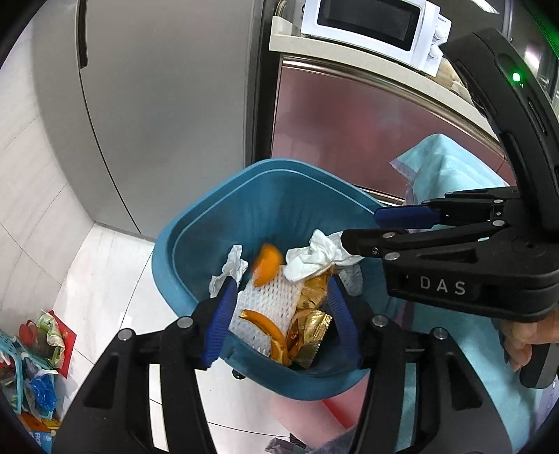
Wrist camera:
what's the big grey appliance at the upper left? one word Refrigerator
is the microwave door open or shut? The microwave door is shut.
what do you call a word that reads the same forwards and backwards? It's called a palindrome.
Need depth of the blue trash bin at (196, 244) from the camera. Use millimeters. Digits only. 203
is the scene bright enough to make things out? Yes, it's well lit
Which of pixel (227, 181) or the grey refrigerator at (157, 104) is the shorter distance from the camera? pixel (227, 181)
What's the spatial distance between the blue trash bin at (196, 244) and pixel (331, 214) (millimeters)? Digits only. 158
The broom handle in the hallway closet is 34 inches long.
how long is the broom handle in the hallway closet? The broom handle is 34 inches long.
